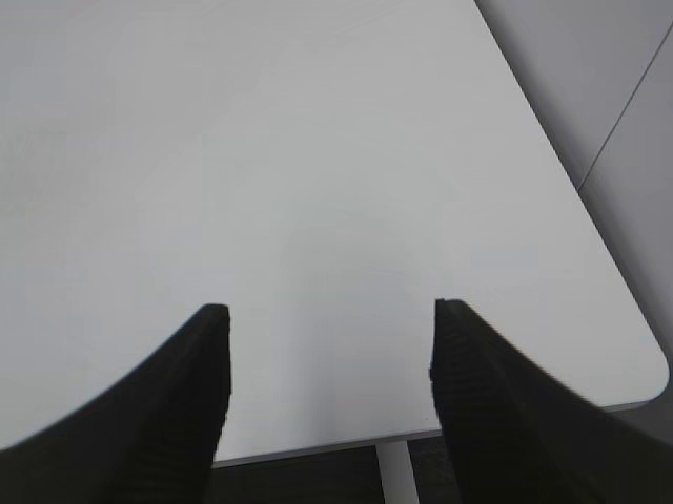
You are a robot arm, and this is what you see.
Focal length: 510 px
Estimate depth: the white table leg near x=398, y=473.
94.3cm
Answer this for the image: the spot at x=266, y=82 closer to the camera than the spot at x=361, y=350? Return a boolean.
false
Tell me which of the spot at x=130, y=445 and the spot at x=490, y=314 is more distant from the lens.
the spot at x=490, y=314
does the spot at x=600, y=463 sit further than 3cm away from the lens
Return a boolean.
true
